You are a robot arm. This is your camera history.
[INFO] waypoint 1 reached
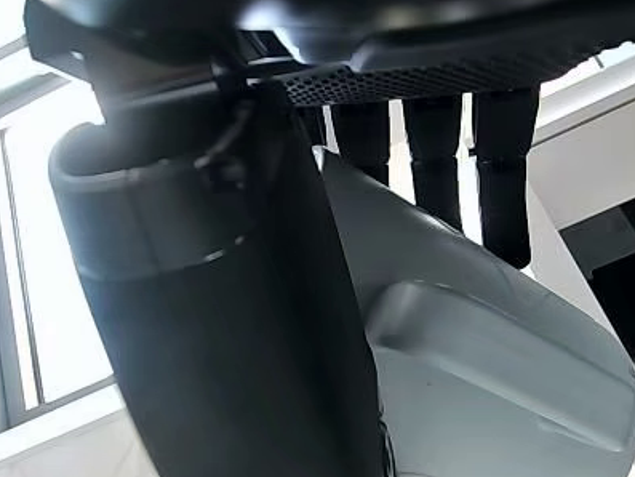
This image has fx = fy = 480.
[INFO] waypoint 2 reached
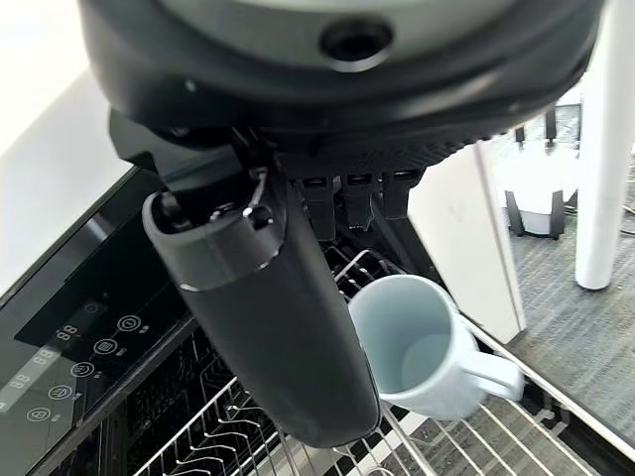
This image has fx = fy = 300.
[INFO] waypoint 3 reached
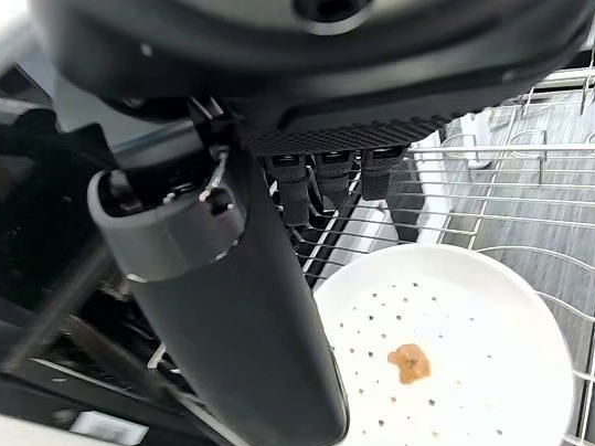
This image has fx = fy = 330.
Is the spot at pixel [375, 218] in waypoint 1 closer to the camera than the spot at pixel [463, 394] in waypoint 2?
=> yes
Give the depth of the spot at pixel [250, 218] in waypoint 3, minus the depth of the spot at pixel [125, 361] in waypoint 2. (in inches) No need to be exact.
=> -6 inches
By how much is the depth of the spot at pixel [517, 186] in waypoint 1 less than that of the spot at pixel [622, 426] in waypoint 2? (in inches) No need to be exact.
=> 12 inches
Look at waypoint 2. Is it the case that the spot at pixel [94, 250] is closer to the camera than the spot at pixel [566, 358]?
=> yes
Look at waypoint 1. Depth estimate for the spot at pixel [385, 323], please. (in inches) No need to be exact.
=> 3 inches
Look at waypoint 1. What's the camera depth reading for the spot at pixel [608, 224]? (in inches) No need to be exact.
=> 17 inches
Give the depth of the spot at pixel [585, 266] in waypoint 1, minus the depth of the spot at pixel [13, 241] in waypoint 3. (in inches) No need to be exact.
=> 10 inches
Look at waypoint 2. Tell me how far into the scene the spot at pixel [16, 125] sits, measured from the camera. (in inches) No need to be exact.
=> 4 inches
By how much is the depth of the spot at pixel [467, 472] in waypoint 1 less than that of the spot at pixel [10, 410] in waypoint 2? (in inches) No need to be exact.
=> 3 inches
